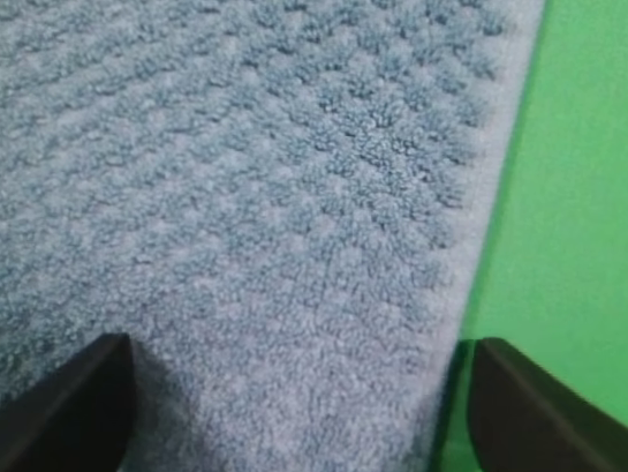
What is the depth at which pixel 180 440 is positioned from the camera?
0.404 feet

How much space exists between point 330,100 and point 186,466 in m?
0.08

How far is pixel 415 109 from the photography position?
118mm

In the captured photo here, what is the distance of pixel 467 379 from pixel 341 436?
2.9 centimetres

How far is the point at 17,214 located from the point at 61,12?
0.04m

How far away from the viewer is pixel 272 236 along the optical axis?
0.12 meters

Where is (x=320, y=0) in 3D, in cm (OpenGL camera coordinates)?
(0.1, 4.9, -11.7)

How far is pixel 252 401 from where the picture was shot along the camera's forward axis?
0.403 feet

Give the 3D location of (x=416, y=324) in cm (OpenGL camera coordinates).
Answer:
(2.2, -1.9, -12.3)

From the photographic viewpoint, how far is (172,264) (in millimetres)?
120

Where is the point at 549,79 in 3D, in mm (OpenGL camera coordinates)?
(49, 33, -120)

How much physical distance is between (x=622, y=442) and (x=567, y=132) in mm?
64

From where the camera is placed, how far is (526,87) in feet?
0.39

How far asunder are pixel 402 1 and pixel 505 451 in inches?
3.50

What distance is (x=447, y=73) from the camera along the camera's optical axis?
11.7cm

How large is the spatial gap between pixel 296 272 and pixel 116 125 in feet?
0.16

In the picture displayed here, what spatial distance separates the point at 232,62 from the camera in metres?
0.12

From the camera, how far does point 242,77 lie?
0.12m
